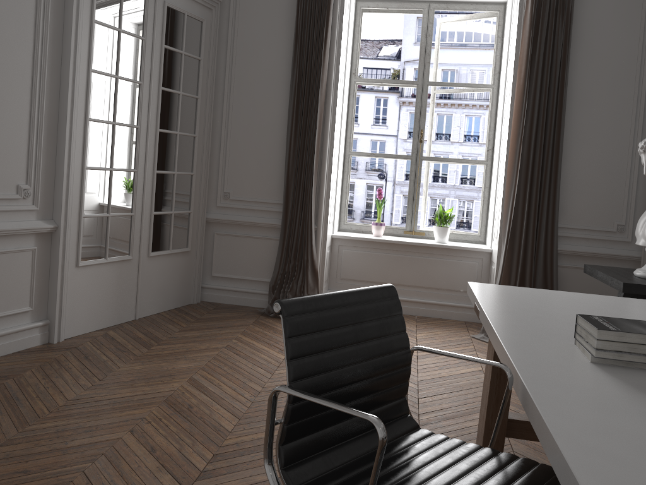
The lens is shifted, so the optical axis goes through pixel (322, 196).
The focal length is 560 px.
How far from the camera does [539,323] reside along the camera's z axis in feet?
6.85

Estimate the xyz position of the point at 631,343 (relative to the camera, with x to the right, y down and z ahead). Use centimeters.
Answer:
(90, 43, 162)

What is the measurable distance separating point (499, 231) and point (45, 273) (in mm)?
3517

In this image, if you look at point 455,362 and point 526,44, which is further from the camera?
point 526,44

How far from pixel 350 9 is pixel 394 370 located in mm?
4284

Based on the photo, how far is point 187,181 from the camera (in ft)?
15.9

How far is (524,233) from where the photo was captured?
4.62 meters

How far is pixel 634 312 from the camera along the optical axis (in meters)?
2.42

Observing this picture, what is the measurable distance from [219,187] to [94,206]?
138 centimetres

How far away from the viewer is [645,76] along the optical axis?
4.54 m

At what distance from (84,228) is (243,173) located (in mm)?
1603

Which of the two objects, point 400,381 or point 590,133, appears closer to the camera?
point 400,381

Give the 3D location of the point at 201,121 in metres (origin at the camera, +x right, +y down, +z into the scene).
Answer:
(-1.08, -0.67, 4.94)

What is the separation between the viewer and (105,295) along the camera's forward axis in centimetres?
408

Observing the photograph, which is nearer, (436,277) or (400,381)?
(400,381)

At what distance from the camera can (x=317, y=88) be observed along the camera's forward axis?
16.0ft

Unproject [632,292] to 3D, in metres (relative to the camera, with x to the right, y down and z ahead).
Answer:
(1.81, 0.55, 3.26)

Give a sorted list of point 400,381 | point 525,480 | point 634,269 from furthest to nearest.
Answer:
1. point 634,269
2. point 400,381
3. point 525,480

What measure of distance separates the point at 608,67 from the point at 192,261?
12.8 feet

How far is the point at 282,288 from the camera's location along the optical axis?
490 cm

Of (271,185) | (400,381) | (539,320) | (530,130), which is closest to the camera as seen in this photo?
(400,381)

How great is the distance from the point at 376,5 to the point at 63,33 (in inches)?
119

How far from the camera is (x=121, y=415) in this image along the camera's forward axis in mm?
2728
